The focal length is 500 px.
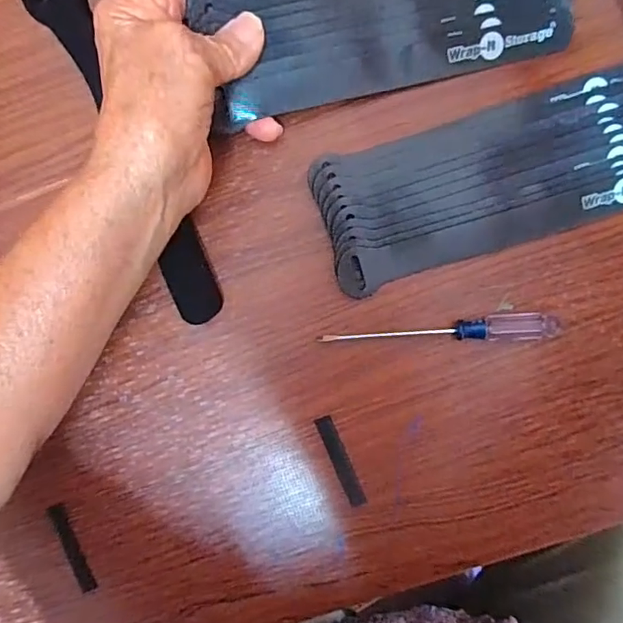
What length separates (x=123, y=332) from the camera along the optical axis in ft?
0.962

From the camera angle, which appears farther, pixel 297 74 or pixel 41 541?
pixel 41 541

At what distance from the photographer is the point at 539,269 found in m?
0.280

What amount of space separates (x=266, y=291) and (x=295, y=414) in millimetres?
73

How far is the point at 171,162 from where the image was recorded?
21.7 centimetres

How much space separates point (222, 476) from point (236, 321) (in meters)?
0.091

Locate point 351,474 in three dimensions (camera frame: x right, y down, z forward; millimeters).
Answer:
(23, 94, 286)

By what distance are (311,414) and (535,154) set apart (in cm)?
18.8

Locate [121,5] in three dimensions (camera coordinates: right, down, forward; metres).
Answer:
(-0.082, -0.132, 0.223)

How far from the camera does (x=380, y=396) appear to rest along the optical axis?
287 millimetres

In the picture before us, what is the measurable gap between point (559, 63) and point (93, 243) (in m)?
0.258

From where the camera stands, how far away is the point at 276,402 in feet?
0.947

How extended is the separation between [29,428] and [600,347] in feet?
0.962

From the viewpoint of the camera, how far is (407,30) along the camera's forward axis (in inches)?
10.78

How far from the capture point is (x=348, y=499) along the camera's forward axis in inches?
11.25

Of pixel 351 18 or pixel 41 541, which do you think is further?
pixel 41 541

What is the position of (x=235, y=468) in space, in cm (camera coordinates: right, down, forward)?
(-4.4, 9.2, 29.0)

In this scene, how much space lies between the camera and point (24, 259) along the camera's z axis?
8.22 inches

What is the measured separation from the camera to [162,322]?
0.962 ft

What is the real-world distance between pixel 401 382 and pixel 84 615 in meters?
0.233
